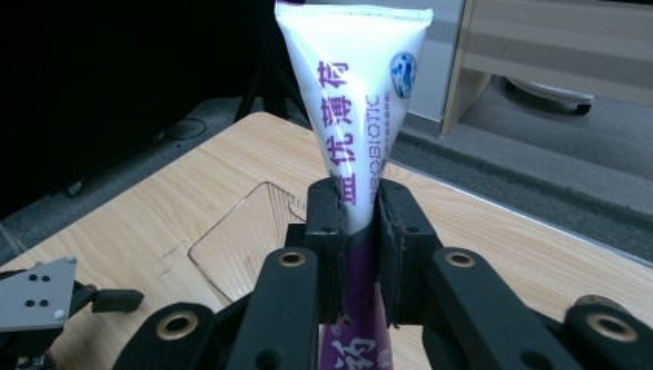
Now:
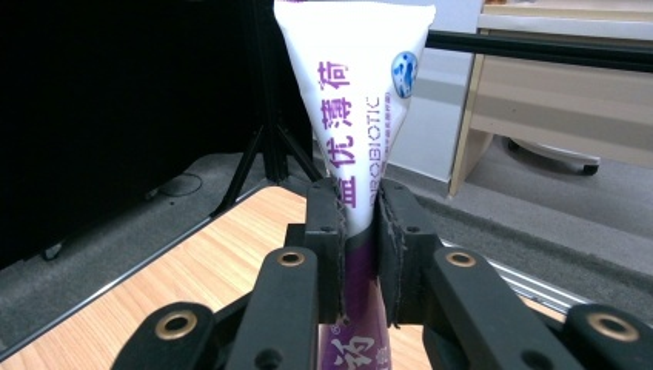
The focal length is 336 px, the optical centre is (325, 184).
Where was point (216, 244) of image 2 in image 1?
[210, 156]
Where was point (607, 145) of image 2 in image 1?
[591, 81]
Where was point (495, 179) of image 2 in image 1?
[487, 119]
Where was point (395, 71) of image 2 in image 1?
moved
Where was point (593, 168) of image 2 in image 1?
[586, 108]
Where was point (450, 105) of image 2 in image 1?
[442, 44]
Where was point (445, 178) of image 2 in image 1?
[437, 117]
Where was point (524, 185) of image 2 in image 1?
[515, 125]
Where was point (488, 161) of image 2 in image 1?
[483, 102]
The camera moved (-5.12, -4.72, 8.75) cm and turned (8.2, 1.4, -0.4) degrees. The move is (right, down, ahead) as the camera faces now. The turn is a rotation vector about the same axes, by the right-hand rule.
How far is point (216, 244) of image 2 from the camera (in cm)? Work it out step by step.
In image 1: (210, 156)
Lens distortion: small
Corrected for the turn = (210, 156) rotated by (-8.2, -1.4, 0.4) degrees = (201, 203)
Parallax in y = 203 − 244 = -41 px
Pixels from centre = 203 − 184 = 19 px
Depth = (focal length × move down − pixels from centre × move ahead) ÷ parallax = (336 × (-4.72) − 19 × 8.75) ÷ (-41) = (-1585.92 − 166.25) ÷ (-41) = -1752.17 ÷ (-41) = 42.7 cm
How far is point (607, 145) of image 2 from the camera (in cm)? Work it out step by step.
In image 1: (591, 81)
Lens distortion: small
Corrected for the turn = (591, 81) rotated by (-8.2, -1.4, 0.4) degrees = (570, 135)
Parallax in x = 570 − 607 = -37 px
Pixels from centre = 570 − 325 = 245 px
Depth = (focal length × move right − pixels from centre × move ahead) ÷ parallax = (336 × (-5.12) − 245 × 8.75) ÷ (-37) = (-1720.32 − 2143.75) ÷ (-37) = -3864.07 ÷ (-37) = 104.4 cm
